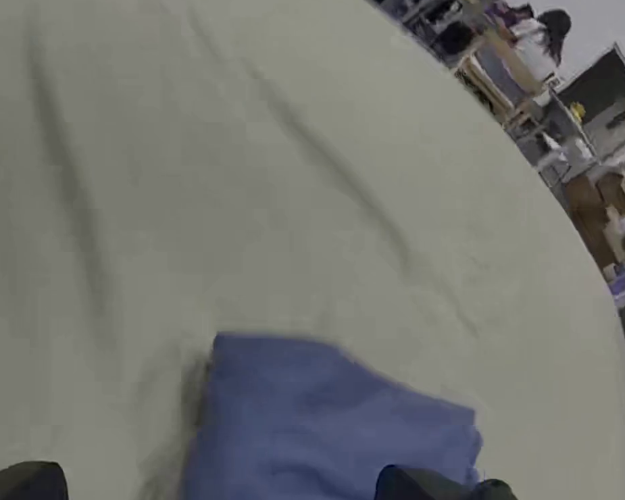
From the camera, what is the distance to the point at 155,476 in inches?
6.54

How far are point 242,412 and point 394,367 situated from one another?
154 millimetres

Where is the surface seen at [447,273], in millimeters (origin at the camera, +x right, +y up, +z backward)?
(160, -24, -440)

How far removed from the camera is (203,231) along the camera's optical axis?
263 millimetres

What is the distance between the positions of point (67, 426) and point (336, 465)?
0.167 m

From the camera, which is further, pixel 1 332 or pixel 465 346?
pixel 465 346

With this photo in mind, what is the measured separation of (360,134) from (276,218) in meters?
0.228

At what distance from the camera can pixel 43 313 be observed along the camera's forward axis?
17.0cm

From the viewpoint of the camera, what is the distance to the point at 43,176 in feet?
0.681

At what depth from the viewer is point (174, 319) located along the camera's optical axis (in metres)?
0.217

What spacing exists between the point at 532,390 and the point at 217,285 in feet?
1.479

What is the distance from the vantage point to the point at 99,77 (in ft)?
0.914

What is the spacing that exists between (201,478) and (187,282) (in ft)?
0.401

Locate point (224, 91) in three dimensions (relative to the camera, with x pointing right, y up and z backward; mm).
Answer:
(-82, 162, -364)

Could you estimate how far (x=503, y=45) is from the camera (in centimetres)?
220.9

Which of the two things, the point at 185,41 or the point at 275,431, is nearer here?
the point at 275,431

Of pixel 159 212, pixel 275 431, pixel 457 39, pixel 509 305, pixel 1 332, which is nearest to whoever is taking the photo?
pixel 1 332

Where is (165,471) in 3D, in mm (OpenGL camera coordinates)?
(-74, -119, -171)

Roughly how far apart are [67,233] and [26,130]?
3.75 inches

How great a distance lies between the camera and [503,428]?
37.2 centimetres

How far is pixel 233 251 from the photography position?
10.65 inches

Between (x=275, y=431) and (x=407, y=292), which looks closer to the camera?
(x=275, y=431)

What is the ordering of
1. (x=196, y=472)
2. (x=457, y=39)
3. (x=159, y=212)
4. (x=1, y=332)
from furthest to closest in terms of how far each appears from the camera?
(x=457, y=39) → (x=159, y=212) → (x=196, y=472) → (x=1, y=332)
